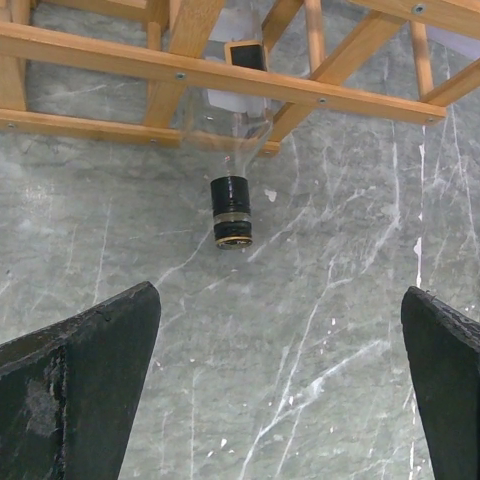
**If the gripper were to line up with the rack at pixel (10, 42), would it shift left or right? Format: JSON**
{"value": "left"}

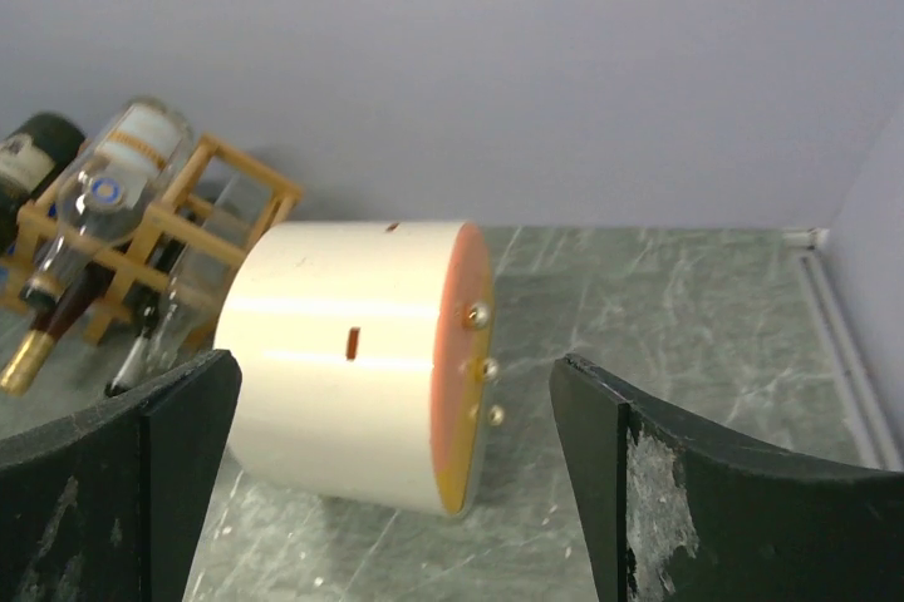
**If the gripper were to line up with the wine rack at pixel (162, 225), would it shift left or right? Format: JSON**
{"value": "left"}

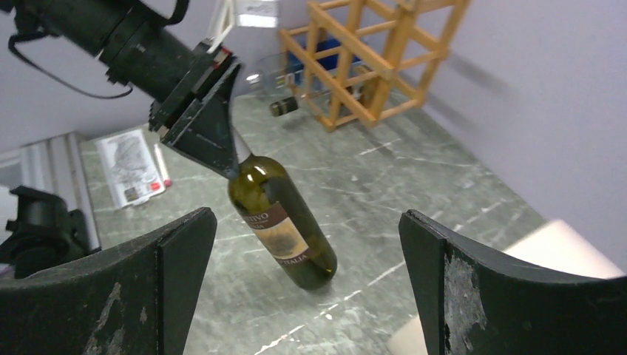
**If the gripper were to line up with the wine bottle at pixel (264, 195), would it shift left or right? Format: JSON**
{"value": "left"}

